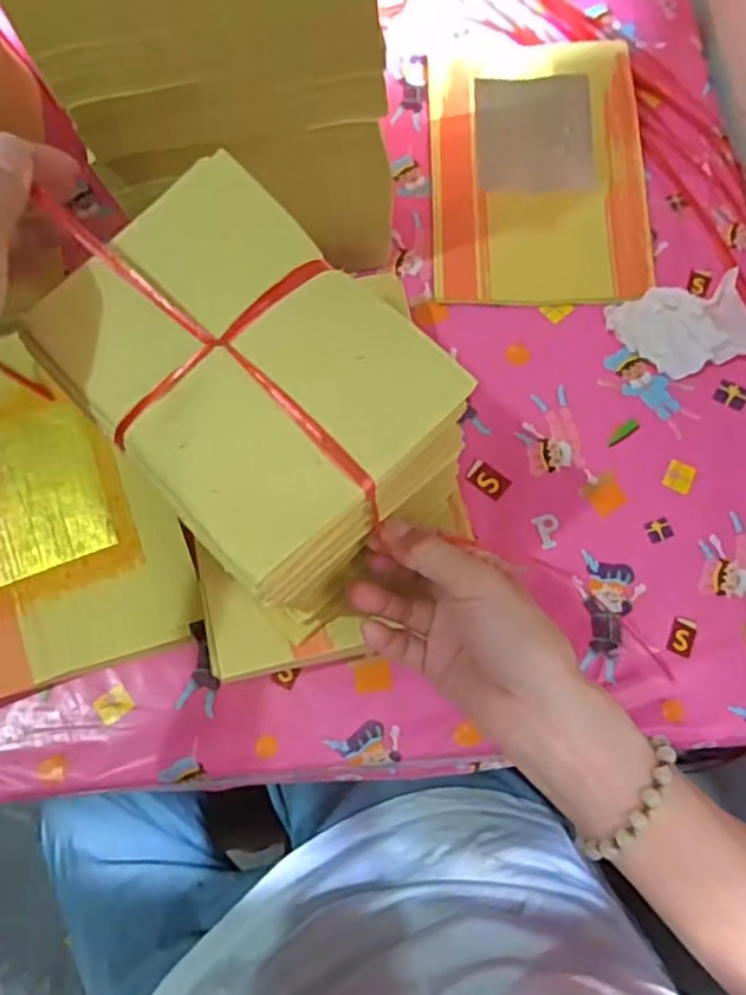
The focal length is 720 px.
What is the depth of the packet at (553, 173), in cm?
55.5
